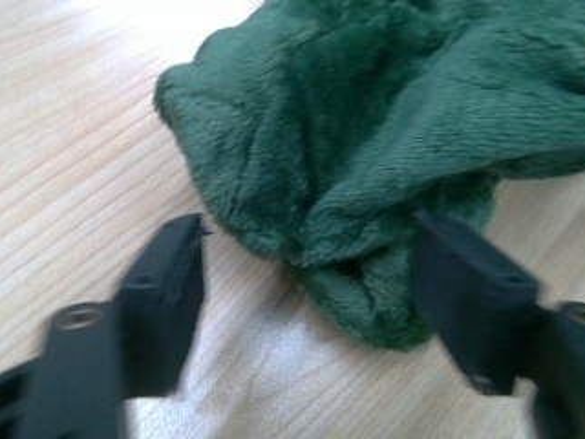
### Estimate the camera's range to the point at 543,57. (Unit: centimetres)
Approximately 8.5 cm.

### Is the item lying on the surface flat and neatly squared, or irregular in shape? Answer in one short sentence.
It has an irregular, bunched-up shape with folds.

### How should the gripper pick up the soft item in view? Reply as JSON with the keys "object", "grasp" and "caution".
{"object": "green fuzzy fabric", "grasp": "pinch a raised fold between the two fingers and lift slowly", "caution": "it is limp, so it may sag or change shape when lifted"}

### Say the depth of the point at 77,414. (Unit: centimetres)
Approximately 4.7 cm.

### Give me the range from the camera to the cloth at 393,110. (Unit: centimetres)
Approximately 9.8 cm.

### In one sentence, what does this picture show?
A crumpled, fuzzy green piece of fabric lies on a pale wood-grain surface, with two blurry dark gripper fingers in the foreground.

